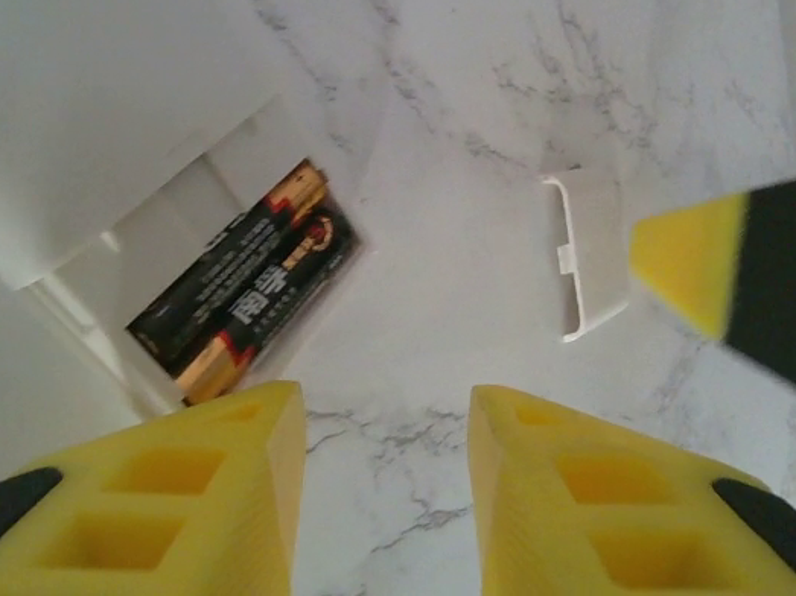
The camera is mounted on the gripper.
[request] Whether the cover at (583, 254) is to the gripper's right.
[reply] Yes
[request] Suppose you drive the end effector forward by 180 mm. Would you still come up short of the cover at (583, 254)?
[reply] No
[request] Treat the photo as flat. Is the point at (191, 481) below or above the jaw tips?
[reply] Below
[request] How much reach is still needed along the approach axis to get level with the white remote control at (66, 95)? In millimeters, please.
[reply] 7
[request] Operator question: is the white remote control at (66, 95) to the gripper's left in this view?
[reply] Yes
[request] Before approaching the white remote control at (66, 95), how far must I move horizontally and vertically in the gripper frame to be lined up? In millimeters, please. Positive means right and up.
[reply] -42, 50
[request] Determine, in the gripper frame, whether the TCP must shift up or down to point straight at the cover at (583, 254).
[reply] down
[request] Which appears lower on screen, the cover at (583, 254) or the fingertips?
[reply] The fingertips
